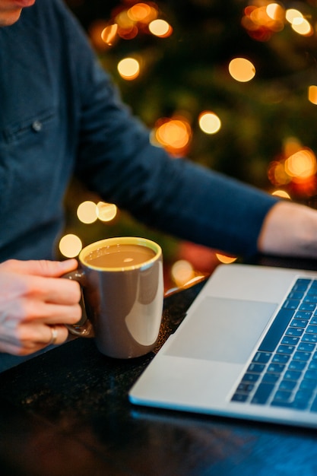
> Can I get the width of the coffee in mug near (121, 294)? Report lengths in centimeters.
Somewhere near 7.5 centimeters.
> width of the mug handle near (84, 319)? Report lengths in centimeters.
About 2.4 centimeters, judging by the image.
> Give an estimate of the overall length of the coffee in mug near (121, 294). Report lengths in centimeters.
Looks like 11.2 centimeters.
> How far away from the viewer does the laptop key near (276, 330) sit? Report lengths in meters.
About 0.874 meters.
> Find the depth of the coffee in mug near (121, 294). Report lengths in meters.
Around 0.827 meters.
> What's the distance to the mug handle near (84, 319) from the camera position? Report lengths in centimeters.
About 87.1 centimeters.
